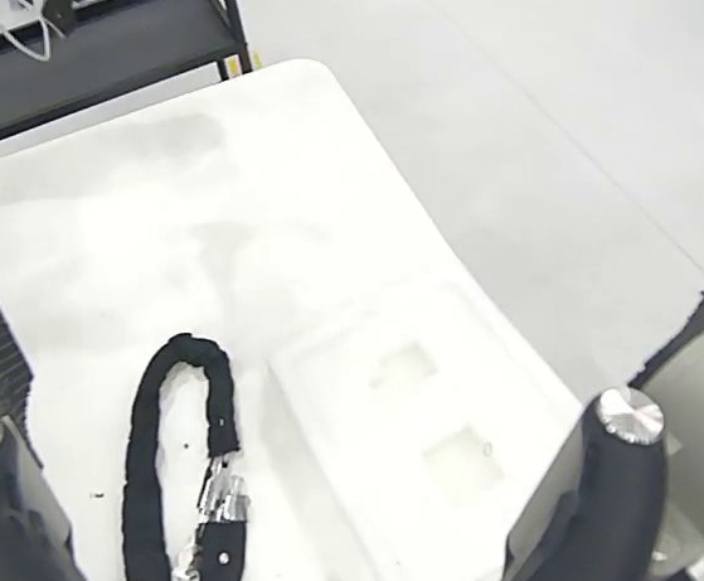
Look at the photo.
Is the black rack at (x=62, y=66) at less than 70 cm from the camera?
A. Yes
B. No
B.
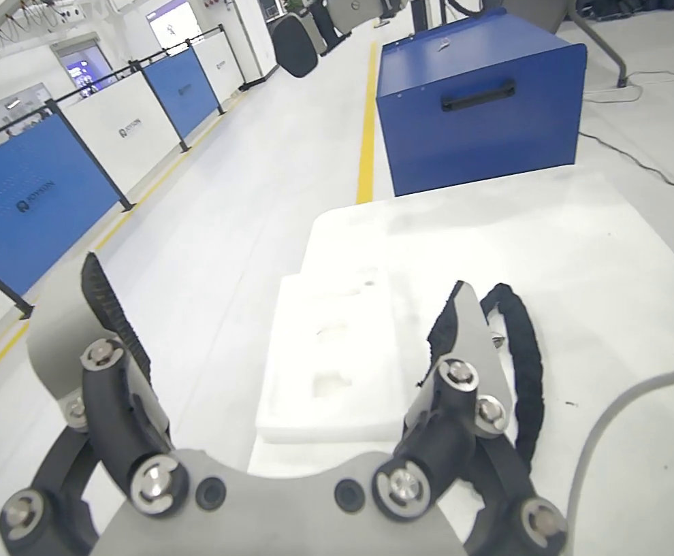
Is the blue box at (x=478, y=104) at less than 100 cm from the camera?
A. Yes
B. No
A.
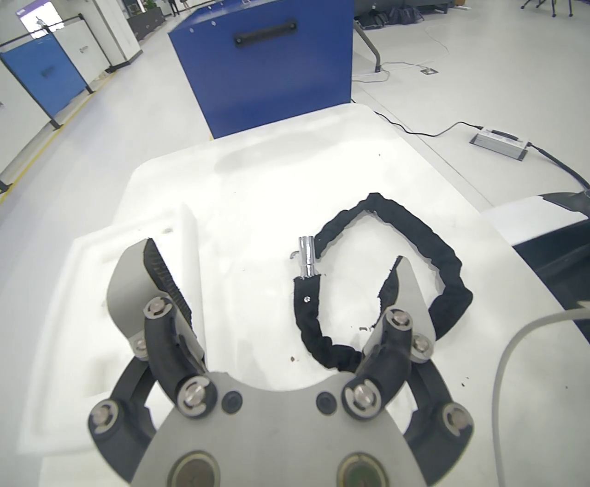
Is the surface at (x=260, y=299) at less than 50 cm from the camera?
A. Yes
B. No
A.
